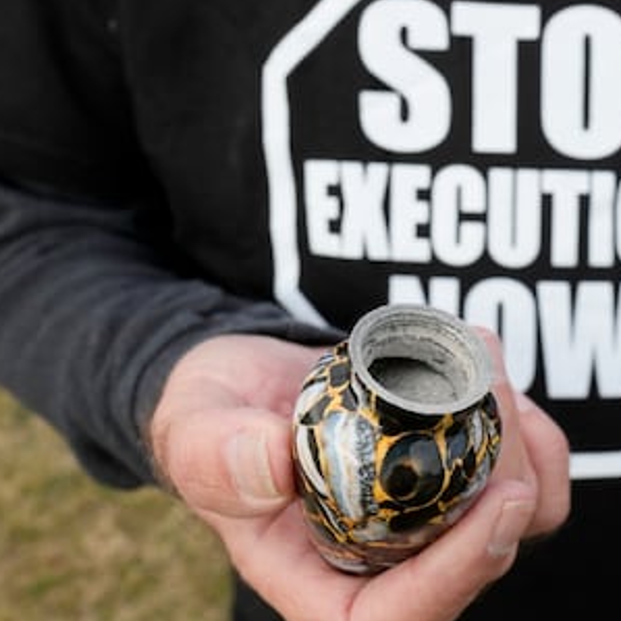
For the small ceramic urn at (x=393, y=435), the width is 0.05 meters.
